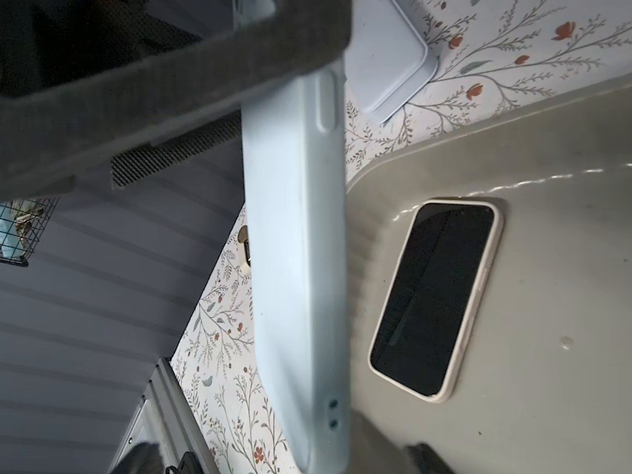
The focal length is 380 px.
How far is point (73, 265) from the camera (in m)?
0.56
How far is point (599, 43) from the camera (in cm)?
29.2
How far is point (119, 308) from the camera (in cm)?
60.8
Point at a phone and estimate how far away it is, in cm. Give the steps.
Position in the image: (445, 259)
Edges: (404, 389), (464, 199)
Size in the image = √((464 - 404)² + (389 - 199)²) = 199 px
Actual size ≈ 15.4 cm
Depth = focal length × actual size / size in the image = 380 × 15.4 / 199 = 29.4 cm
